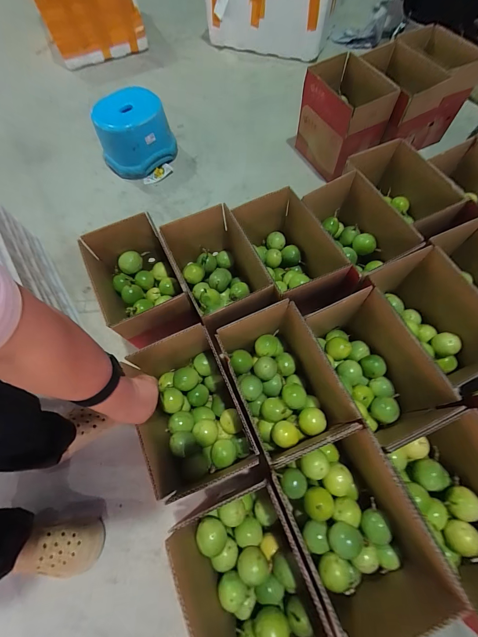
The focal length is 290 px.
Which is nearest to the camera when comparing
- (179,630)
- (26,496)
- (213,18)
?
(179,630)

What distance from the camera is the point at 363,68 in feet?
3.176

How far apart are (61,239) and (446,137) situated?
1.597 m

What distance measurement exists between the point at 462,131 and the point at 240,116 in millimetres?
961

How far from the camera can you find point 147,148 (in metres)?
1.068

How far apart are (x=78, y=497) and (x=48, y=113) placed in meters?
1.481

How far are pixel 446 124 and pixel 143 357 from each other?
1426 mm

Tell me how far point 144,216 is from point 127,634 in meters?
0.928

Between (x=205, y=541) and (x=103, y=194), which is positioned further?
(x=103, y=194)

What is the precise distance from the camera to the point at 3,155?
3.903ft

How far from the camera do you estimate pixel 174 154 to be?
3.789 feet

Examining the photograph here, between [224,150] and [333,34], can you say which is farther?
[333,34]

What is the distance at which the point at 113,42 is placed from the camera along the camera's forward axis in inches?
52.58

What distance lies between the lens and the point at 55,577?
624mm

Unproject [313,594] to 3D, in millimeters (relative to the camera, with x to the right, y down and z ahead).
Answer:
(104, 386, 402)

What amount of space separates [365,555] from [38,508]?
740mm

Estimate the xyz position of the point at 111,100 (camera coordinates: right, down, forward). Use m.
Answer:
(-0.460, -0.785, 1.035)

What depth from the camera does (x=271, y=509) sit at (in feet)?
1.934

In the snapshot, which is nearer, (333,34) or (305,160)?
(305,160)

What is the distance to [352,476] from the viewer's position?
597mm

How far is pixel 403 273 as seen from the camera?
28.29 inches

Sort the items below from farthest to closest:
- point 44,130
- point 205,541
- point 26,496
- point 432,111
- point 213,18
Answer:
point 213,18 > point 44,130 > point 432,111 > point 26,496 > point 205,541

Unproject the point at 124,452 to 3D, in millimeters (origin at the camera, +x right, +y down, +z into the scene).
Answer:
(-299, 348, 747)
